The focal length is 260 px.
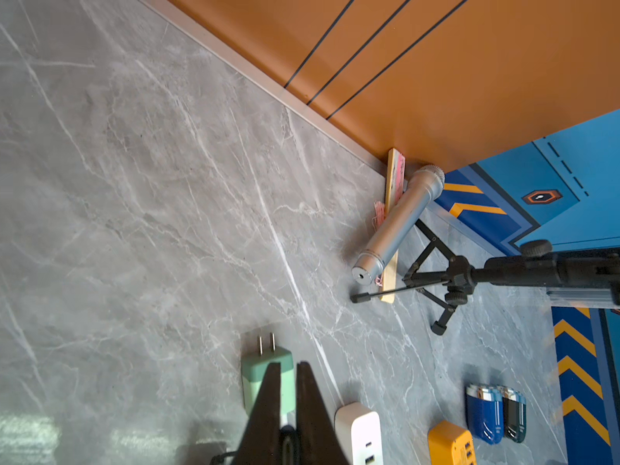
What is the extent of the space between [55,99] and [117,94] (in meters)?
0.04

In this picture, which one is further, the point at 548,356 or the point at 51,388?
the point at 548,356

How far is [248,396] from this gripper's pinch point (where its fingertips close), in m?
0.15

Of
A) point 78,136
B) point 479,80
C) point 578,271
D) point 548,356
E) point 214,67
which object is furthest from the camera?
point 548,356

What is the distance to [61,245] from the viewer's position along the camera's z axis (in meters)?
0.17

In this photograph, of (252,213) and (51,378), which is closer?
(51,378)

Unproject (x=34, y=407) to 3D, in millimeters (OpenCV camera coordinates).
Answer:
(-174, 103, 152)

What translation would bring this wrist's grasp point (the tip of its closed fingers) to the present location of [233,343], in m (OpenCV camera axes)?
(-0.062, 0.044, 0.135)

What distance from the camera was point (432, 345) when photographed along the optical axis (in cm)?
39.6

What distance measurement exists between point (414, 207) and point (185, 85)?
299 mm

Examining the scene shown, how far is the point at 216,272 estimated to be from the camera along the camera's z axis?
0.758 ft

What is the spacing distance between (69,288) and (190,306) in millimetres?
83

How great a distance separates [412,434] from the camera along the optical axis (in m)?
0.34

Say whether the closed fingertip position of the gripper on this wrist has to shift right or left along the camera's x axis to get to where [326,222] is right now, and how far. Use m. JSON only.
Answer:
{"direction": "right", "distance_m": 0.025}

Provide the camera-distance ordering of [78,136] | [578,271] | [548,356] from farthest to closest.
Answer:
[548,356] → [578,271] → [78,136]

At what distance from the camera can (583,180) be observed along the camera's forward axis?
395 millimetres

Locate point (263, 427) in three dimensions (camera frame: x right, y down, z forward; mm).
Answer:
(-12, 44, 63)

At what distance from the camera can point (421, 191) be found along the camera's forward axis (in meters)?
0.38

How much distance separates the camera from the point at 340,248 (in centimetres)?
32.3

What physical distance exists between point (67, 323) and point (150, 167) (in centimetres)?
12.3

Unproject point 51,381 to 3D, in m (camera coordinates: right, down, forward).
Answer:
(-0.169, 0.091, 0.158)

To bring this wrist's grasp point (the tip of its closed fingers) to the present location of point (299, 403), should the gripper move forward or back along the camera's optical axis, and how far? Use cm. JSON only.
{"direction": "back", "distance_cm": 2.1}

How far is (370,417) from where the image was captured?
27.3 centimetres

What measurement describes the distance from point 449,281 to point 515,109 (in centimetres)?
19.8

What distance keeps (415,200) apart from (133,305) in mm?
339

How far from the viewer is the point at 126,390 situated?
181mm

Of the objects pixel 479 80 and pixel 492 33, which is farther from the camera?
pixel 479 80
